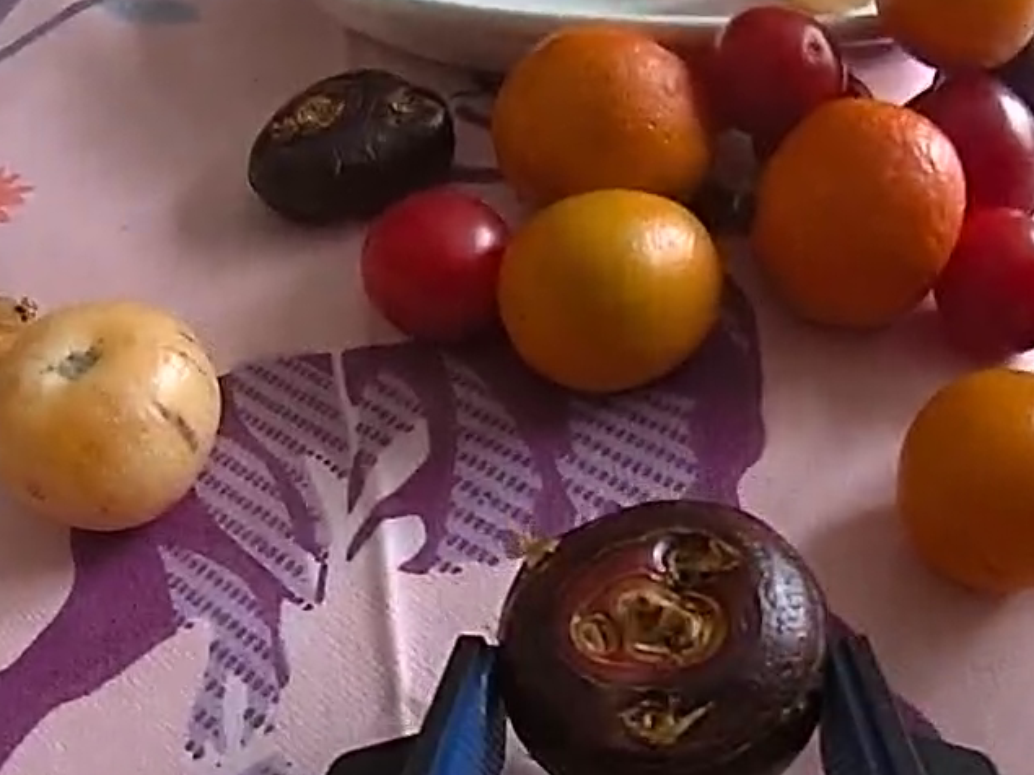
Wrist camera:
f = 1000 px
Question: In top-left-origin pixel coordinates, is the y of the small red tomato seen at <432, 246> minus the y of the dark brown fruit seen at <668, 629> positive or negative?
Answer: negative

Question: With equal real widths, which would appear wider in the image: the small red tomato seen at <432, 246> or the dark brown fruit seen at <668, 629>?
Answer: the dark brown fruit

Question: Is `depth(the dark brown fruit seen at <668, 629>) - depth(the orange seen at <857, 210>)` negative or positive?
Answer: negative

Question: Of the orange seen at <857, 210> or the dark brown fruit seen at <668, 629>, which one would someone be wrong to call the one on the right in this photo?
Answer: the dark brown fruit

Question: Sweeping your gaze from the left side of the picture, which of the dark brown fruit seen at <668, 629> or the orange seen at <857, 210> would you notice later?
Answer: the orange

